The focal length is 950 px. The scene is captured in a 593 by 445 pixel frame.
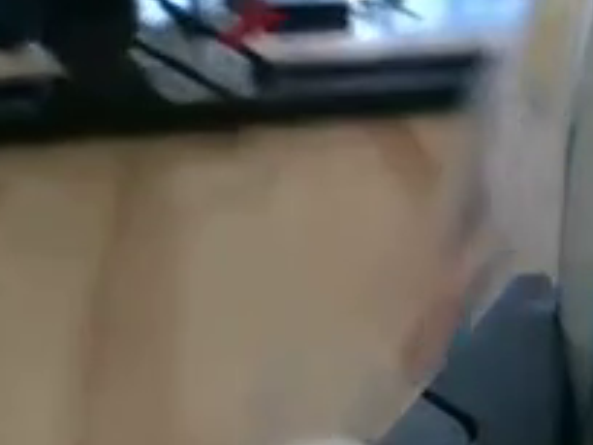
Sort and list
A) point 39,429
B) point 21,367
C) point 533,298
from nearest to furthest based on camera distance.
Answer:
1. point 533,298
2. point 39,429
3. point 21,367

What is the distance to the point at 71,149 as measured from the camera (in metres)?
0.56

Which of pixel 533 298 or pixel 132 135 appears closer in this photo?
pixel 533 298

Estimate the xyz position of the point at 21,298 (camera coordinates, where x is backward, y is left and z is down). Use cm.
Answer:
(-42.2, 10.8, 3.0)

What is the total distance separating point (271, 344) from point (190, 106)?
0.764 feet

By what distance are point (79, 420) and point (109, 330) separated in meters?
0.06

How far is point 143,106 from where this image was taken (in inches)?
22.46

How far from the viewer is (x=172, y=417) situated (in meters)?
0.34

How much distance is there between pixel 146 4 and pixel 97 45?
0.04m

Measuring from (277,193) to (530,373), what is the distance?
42.3cm

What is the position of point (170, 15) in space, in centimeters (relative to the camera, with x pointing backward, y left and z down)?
(-58.2, 7.1, -12.2)

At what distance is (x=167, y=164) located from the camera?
54.1 cm

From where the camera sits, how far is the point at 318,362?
1.191 feet

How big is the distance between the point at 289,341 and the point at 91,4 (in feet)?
0.85

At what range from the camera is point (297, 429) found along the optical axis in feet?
1.08

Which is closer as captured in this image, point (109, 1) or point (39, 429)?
point (39, 429)

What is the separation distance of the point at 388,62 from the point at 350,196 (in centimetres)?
16.3

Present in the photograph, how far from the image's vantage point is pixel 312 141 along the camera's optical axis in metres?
0.56

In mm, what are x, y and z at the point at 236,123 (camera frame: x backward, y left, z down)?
(-581, 32, -59)

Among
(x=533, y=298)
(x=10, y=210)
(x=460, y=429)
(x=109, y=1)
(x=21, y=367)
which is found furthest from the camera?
(x=109, y=1)

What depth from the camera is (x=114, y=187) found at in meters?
0.52

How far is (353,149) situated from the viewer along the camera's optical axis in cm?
54.5
